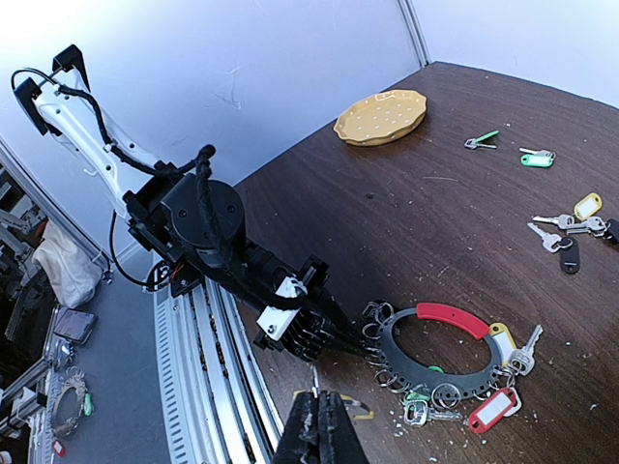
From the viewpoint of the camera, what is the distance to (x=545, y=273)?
0.288 metres

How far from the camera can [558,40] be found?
1.346 feet

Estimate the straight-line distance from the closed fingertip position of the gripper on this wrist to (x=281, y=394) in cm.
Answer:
27.3

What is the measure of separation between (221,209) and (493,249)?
0.965 feet

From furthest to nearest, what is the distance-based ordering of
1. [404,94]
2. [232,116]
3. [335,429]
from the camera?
[232,116]
[404,94]
[335,429]

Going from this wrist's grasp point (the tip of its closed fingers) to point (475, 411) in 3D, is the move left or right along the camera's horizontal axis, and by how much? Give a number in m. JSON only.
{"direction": "right", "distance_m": 0.139}

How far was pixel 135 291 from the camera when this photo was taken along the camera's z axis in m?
0.601

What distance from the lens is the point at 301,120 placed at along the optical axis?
775 mm

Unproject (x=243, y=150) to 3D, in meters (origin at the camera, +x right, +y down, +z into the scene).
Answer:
(-0.167, -0.188, 0.753)

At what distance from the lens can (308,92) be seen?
74.5 cm

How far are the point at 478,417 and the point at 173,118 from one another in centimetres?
73.9

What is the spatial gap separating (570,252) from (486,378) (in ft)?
0.554

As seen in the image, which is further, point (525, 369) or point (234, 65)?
point (234, 65)

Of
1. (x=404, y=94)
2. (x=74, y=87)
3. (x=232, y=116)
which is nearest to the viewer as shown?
(x=74, y=87)

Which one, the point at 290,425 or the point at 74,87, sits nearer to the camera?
the point at 290,425

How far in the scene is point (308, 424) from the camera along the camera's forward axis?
0.236ft

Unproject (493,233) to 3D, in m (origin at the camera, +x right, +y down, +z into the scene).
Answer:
(0.214, 0.005, 0.352)

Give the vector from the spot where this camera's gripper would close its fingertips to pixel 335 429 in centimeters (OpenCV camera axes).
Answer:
(0.4, -0.6, -2.3)

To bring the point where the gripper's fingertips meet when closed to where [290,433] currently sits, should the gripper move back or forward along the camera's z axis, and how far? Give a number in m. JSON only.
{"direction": "back", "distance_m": 0.023}

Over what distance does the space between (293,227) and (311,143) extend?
0.255 metres

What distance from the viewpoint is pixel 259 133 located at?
75.0cm

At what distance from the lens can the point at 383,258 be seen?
403 mm

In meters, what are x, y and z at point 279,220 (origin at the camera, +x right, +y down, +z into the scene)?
(-0.059, -0.014, 0.554)

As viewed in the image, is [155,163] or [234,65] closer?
[155,163]

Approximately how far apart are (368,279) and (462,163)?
236 mm

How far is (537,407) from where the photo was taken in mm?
209

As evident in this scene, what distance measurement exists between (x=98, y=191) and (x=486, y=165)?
2.607ft
